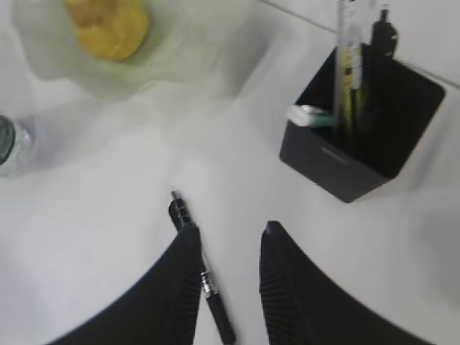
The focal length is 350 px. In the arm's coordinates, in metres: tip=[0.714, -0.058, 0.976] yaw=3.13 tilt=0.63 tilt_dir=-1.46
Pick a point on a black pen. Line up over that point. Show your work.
Black pen: pixel (177, 210)
Where the gripper would land: (243, 229)
Offset right in the image ≈ -0.056 m
Offset up in the image ≈ 0.016 m
Image right, in the arm's axes = (cos(yaw), sin(yaw)) = (cos(3.13), sin(3.13)) = (-1.000, 0.012)
Image up, in the arm's axes = (-sin(yaw), cos(yaw)) = (-0.012, -1.000)
Move = offset right × image right + offset up × image up = -0.056 × (-1.000, 0.012) + 0.016 × (-0.012, -1.000) = (0.056, -0.017) m
Target = tip + move = (0.714, -0.058) + (0.056, -0.017) = (0.770, -0.075) m
Length of the move = √(0.056² + (-0.017)²) = 0.059 m
Lined up already (within 0.02 m)? 0.059 ≥ 0.02, so no
